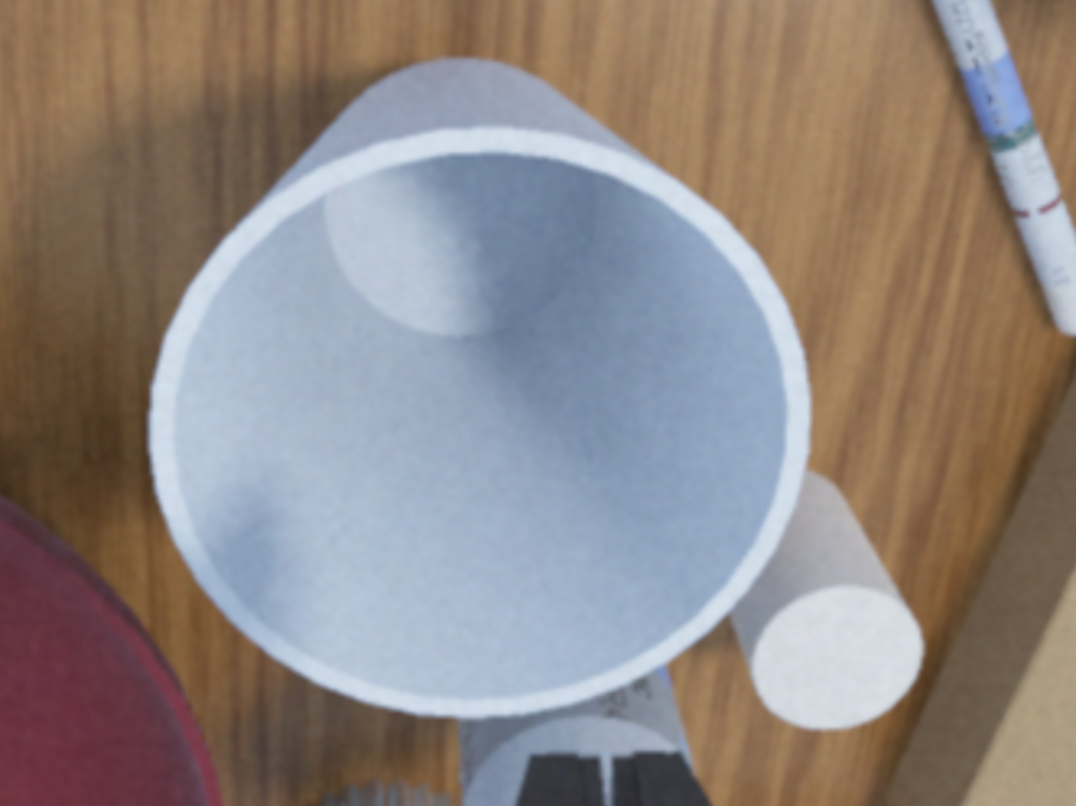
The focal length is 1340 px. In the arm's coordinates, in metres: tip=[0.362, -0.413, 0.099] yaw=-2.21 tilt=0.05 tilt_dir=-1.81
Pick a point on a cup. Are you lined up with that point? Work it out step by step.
Cup: at (479, 404)
Going straight down, the gripper lands at: (498, 200)
Offset right in the image ≈ -0.005 m
Offset up in the image ≈ -0.035 m
Image right, in the arm's axes = (cos(yaw), sin(yaw)) = (cos(-2.21), sin(-2.21)) = (-0.597, -0.803)
Image up, in the arm's axes = (-sin(yaw), cos(yaw)) = (0.803, -0.597)
Move = offset right × image right + offset up × image up = -0.005 × (-0.597, -0.803) + (-0.035) × (0.803, -0.597) = (-0.025, 0.025) m
Target = tip + move = (0.362, -0.413) + (-0.025, 0.025) = (0.337, -0.388) m
Length of the move = √((-0.025)² + 0.025²) = 0.035 m
Lined up (within 0.02 m)? 0.035 ≥ 0.02, so no
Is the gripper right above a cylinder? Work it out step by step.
Cylinder: at (827, 619)
Going straight down, the gripper lands at: (498, 200)
Offset right in the image ≈ 0.064 m
Offset up in the image ≈ -0.076 m
Image right, in the arm's axes = (cos(yaw), sin(yaw)) = (cos(-2.21), sin(-2.21)) = (-0.597, -0.803)
Image up, in the arm's axes = (-sin(yaw), cos(yaw)) = (0.803, -0.597)
Move = offset right × image right + offset up × image up = 0.064 × (-0.597, -0.803) + (-0.076) × (0.803, -0.597) = (-0.099, -0.006) m
Target = tip + move = (0.362, -0.413) + (-0.099, -0.006) = (0.263, -0.419) m
Length of the move = √((-0.099)² + (-0.006)²) = 0.099 m
Lined up (within 0.02 m)? 0.099 ≥ 0.02, so no
